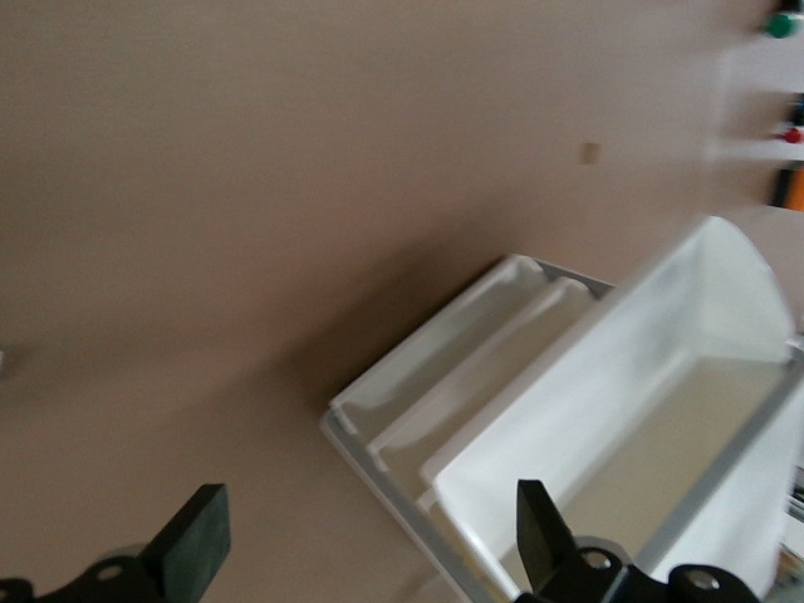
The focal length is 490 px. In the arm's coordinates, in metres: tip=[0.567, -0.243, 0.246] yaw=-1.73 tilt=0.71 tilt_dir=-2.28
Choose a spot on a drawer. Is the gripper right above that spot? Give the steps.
Drawer: pixel (652, 416)
Going straight down, the gripper lands at: (184, 277)
Offset right in the image ≈ 0.265 m
Offset up in the image ≈ -0.110 m
Image right, in the arm's axes = (cos(yaw), sin(yaw)) = (cos(-1.73), sin(-1.73)) = (-0.159, -0.987)
Image up, in the arm's axes = (-sin(yaw), cos(yaw)) = (0.987, -0.159)
Move = offset right · image right + offset up · image up = 0.265 · (-0.159, -0.987) + (-0.110) · (0.987, -0.159) = (-0.151, -0.244) m
Target = tip + move = (0.567, -0.243) + (-0.151, -0.244) = (0.416, -0.487) m
Length of the move = √((-0.151)² + (-0.244)²) = 0.287 m
Lined up (within 0.02 m)? 0.287 ≥ 0.02, so no
